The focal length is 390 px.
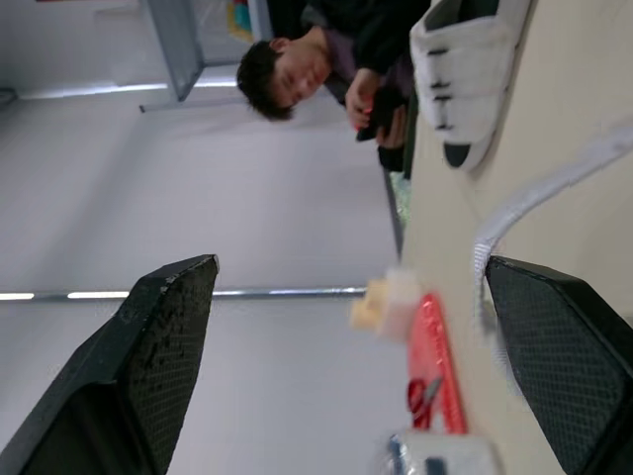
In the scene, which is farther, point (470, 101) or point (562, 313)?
point (470, 101)

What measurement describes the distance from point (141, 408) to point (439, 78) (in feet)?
1.105

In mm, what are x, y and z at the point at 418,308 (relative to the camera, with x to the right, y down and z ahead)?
(150, 102, 580)

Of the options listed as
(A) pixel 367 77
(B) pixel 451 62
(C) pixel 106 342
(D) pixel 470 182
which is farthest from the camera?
(A) pixel 367 77

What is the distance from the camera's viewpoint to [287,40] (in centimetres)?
101.7

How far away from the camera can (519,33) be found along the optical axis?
0.969 ft

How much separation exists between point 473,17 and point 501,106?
0.252 feet

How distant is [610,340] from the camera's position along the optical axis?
0.200 ft

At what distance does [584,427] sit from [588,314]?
0.74 inches

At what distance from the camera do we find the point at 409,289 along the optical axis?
628mm

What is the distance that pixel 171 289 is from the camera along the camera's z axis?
0.239 ft

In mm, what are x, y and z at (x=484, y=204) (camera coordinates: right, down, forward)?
(164, -35, 384)

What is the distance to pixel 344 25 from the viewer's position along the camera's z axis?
3.207ft

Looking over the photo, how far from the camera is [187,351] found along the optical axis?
0.080 m

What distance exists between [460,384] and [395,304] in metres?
0.175

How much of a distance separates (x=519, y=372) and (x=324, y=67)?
1.063 meters

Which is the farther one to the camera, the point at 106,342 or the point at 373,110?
the point at 373,110

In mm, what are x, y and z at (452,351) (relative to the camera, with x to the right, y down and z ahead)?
(171, 142, 492)

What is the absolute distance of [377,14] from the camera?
0.893 metres

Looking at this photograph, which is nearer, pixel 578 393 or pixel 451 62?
pixel 578 393

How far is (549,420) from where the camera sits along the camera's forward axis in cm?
7.4

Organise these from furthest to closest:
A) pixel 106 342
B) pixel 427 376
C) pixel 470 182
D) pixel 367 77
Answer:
1. pixel 367 77
2. pixel 427 376
3. pixel 470 182
4. pixel 106 342

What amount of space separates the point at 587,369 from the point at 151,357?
0.072 m
